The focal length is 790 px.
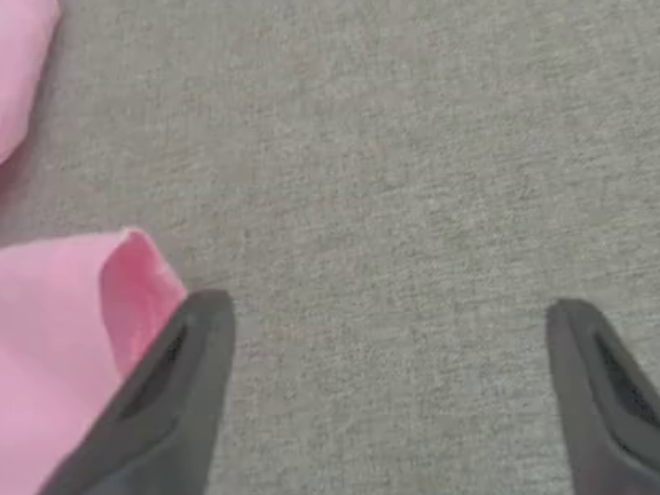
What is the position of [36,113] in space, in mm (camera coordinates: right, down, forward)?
(-92, -42, 253)

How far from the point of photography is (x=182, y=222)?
0.206m

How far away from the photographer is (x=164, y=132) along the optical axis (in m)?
0.227

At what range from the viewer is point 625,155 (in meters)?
0.175

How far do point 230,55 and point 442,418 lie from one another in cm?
13.0

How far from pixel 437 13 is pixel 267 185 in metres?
0.068

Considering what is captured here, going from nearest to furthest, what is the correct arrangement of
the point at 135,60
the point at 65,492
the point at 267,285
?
the point at 65,492, the point at 267,285, the point at 135,60

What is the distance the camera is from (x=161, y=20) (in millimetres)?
257

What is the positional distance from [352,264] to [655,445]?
10.8 cm

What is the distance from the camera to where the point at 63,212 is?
22.4 cm

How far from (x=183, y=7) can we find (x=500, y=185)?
130 mm

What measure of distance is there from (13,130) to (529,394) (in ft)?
0.541

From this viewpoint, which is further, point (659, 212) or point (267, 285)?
point (267, 285)

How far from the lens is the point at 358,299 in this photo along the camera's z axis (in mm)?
178

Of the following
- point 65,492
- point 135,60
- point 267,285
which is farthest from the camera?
point 135,60

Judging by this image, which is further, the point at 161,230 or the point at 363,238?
the point at 161,230

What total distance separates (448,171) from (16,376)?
112 millimetres

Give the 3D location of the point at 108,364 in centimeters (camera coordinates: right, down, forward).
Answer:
(-4.9, 2.6, 17.9)

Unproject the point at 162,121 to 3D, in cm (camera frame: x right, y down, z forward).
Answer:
(-4.7, -3.6, 22.9)

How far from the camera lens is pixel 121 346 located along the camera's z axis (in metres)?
0.186

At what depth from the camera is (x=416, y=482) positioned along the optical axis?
0.504 feet

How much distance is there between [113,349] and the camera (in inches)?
7.25
